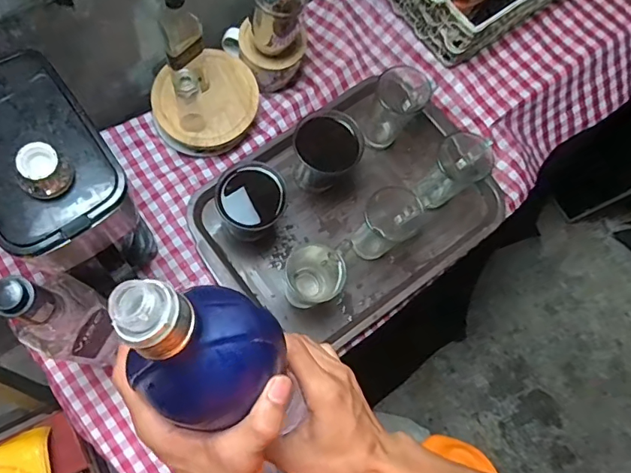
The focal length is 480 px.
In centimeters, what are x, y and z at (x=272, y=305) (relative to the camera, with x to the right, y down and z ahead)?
(-6.5, 10.0, 66.9)

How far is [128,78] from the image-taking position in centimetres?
66.2

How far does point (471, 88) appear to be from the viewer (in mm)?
786

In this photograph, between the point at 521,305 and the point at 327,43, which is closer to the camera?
the point at 327,43

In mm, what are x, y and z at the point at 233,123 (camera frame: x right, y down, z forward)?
(-121, -159, 682)

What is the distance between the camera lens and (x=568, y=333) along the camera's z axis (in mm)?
1466

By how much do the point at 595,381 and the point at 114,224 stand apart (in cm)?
143.6

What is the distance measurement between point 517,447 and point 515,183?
88.0cm

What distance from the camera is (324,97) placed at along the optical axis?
0.767 m

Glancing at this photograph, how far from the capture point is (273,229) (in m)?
0.698

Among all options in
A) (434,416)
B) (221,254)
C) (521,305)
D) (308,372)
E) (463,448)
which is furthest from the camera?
(521,305)

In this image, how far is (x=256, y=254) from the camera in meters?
0.686

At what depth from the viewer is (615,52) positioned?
0.845m

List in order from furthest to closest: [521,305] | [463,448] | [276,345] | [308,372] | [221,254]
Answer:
1. [521,305]
2. [221,254]
3. [463,448]
4. [308,372]
5. [276,345]

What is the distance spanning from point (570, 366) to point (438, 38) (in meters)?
1.075

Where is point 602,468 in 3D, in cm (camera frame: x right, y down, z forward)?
(73.5, 61.7, 135.0)

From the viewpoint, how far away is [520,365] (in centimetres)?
140.7

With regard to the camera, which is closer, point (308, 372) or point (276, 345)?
point (276, 345)

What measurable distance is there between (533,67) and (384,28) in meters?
0.230

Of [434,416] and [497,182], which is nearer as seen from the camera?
[497,182]

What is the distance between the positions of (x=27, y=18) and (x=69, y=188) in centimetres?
22.4

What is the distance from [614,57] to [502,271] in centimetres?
72.9

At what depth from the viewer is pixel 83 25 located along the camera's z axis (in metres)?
0.552
